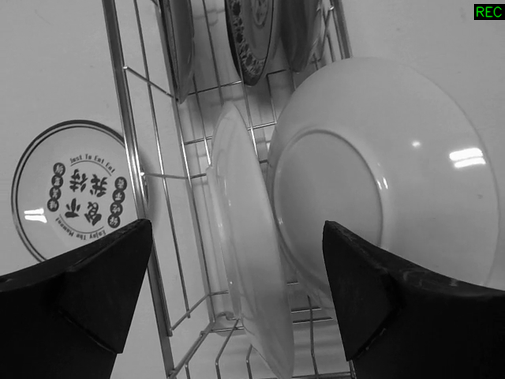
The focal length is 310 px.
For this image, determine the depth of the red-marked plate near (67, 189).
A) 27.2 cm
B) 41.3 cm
B) 41.3 cm
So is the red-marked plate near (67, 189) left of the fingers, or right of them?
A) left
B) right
A) left
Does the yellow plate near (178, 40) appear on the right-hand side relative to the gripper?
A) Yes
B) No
B) No
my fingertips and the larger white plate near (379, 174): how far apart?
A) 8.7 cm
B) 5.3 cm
A) 8.7 cm
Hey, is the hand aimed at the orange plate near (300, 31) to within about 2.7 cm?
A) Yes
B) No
B) No
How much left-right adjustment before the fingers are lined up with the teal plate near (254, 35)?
Right 1.1 cm
